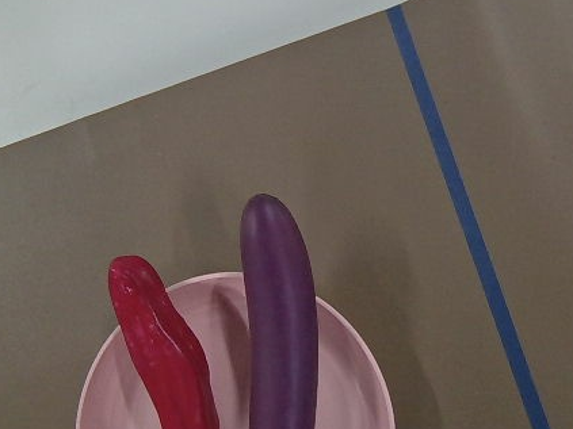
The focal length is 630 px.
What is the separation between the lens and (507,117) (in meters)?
0.407

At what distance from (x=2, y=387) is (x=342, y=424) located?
0.243m

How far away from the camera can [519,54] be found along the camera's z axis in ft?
1.352

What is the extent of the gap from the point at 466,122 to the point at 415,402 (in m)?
0.184

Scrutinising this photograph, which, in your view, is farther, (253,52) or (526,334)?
(253,52)

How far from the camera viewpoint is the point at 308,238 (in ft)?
1.378

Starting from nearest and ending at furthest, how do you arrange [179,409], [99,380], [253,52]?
[179,409] → [99,380] → [253,52]

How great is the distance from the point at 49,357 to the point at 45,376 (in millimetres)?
13

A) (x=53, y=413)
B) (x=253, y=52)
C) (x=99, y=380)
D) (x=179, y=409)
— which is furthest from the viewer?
(x=253, y=52)

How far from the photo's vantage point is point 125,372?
1.357ft

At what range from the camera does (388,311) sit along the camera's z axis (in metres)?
0.400

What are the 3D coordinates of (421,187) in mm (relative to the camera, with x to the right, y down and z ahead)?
(89, -18, 410)

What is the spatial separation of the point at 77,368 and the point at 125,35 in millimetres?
306

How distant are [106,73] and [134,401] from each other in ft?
1.004

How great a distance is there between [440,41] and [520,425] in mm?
254

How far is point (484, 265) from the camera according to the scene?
0.393 m

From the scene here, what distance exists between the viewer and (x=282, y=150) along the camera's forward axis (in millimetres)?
435

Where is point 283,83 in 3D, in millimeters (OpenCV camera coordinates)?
(-2, -91, 443)

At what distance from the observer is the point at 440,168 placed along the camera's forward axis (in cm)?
41.0

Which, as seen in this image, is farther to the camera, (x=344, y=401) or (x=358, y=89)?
(x=358, y=89)

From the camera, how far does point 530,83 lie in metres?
0.407

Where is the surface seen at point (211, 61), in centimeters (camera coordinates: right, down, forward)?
(-6.5, -13.3, 55.9)

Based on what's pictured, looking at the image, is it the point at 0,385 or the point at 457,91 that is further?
the point at 0,385
